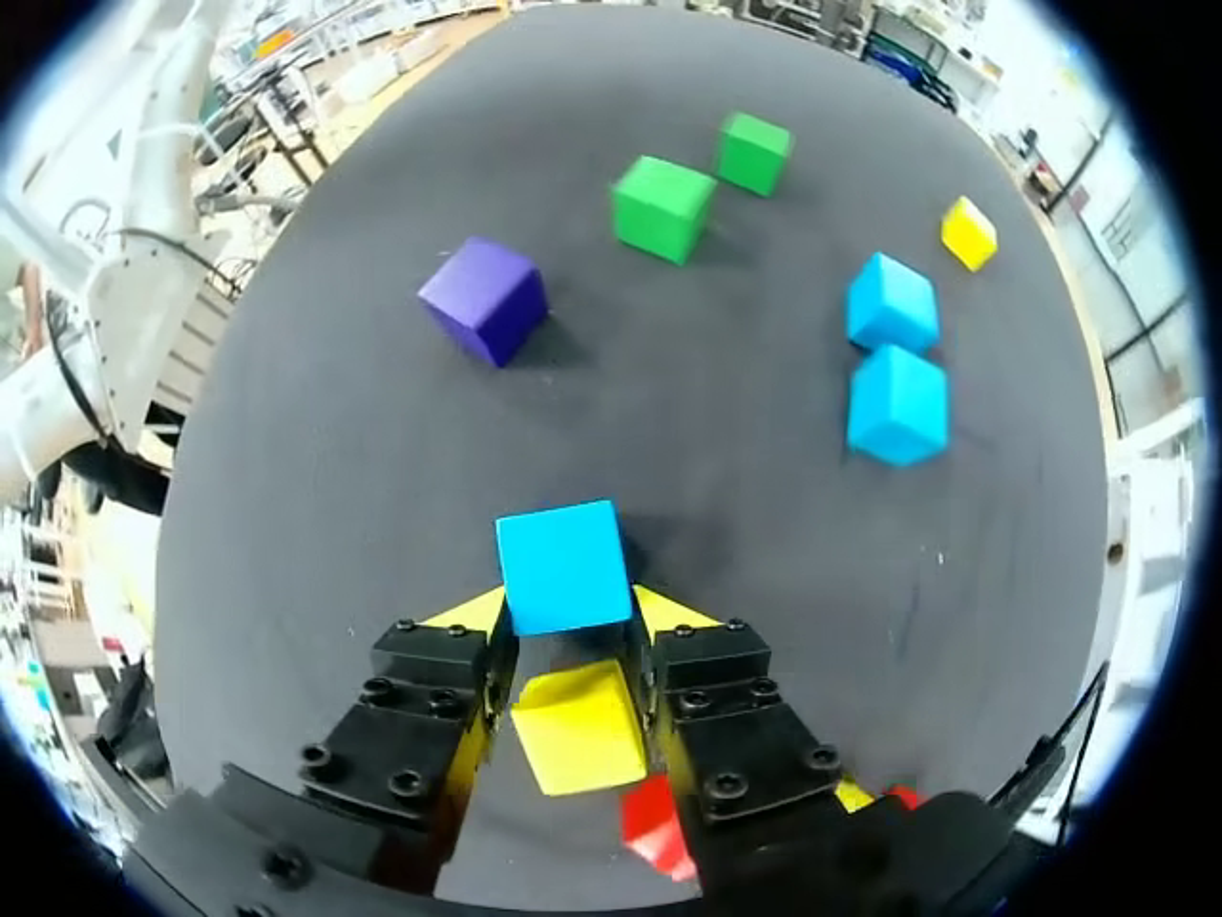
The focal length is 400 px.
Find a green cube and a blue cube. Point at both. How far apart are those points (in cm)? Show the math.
Green cube: at (659, 199), depth ≈ 12.5 cm
Blue cube: at (562, 554), depth ≈ 9.2 cm
Offset across the image ≈ 11.9 cm
Depth offset = 12.5 - 9.2 = 3.3 cm
Distance = sqrt(offset across the image^2 + depth offset^2) = sqrt(11.9^2 + 3.3^2) = 12.3 cm
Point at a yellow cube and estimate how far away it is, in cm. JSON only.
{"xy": [575, 717], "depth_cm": 8.5}
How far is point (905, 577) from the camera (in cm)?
11.2
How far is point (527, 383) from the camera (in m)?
0.140
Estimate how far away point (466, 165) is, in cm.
17.7
